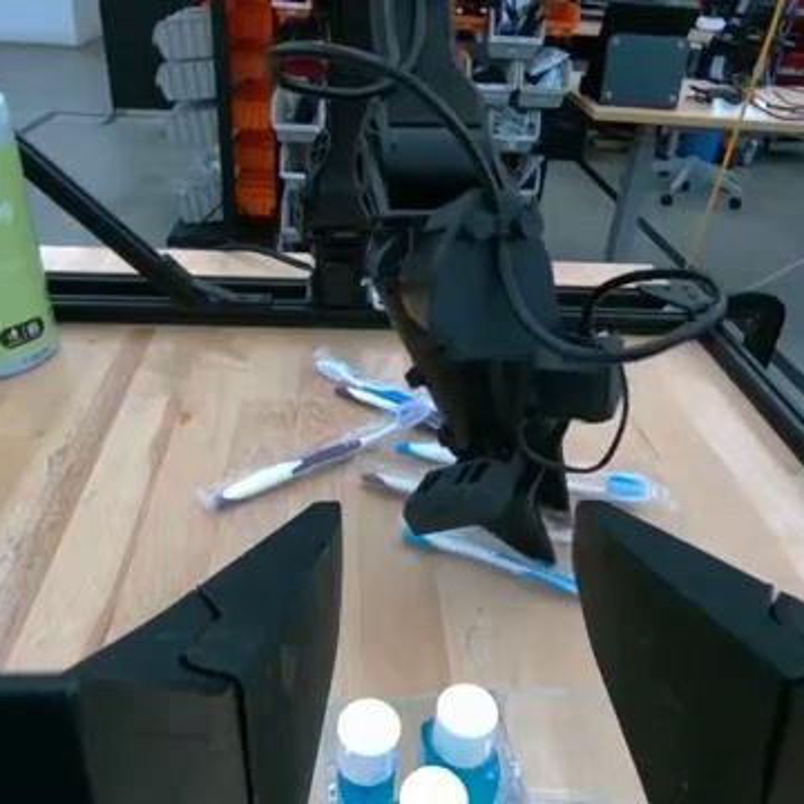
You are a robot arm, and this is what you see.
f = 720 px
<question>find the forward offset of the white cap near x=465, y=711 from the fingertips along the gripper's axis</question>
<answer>110 millimeters</answer>
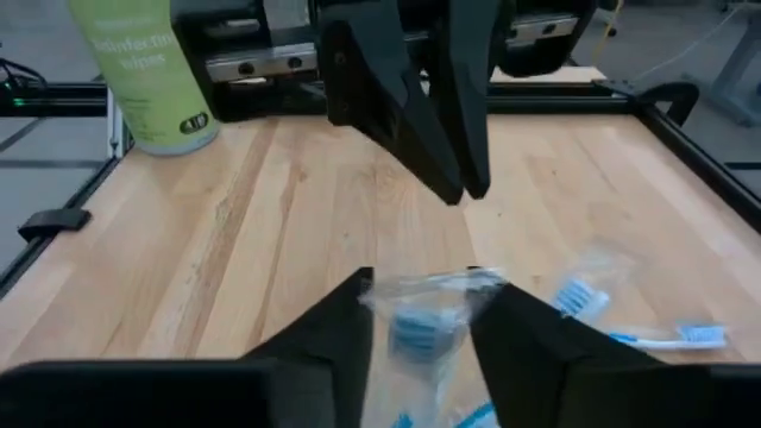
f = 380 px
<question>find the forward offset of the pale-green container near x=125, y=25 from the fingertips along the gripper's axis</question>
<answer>327 millimeters</answer>
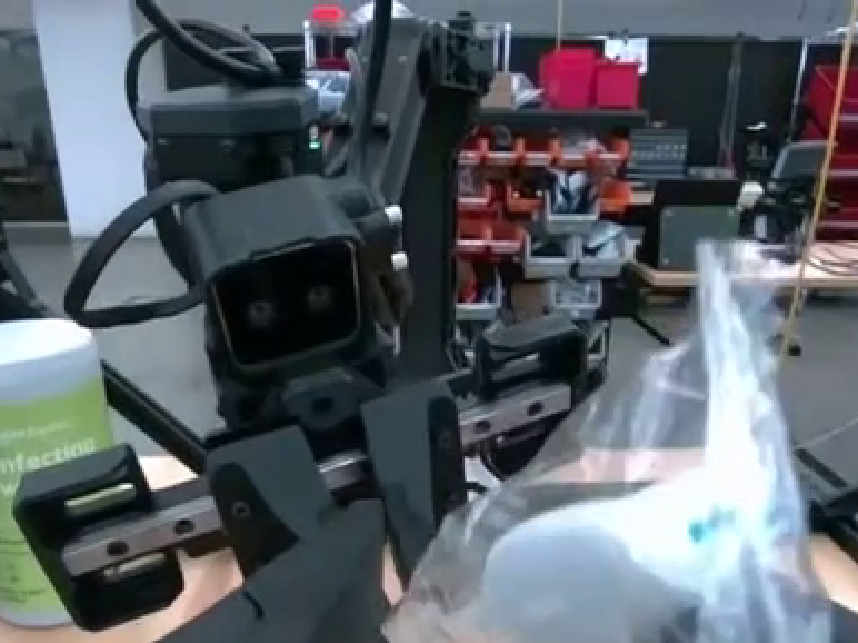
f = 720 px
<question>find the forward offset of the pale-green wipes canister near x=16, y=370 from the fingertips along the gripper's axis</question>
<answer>344 millimeters</answer>
